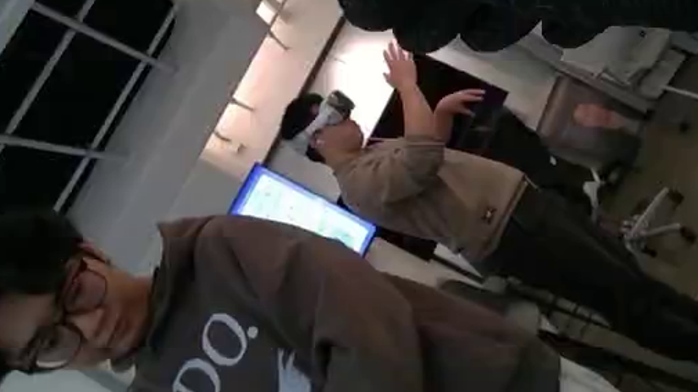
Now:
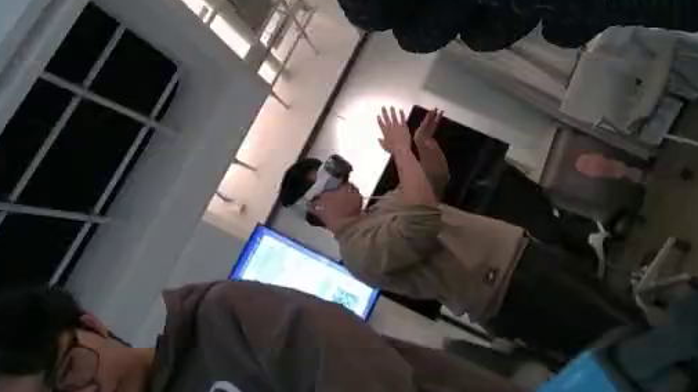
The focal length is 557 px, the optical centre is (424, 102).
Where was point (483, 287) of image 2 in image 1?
[480, 225]
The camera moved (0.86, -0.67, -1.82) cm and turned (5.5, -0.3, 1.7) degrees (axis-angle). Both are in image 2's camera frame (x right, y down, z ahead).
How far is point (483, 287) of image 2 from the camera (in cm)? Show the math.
In image 1: (480, 225)
Lens distortion: small
Corrected for the turn = (480, 225) rotated by (-5.5, 0.3, -1.7) degrees = (489, 281)
Parallax in x = 489 - 483 = 6 px, too small to triangulate
Depth: about 133.3 cm
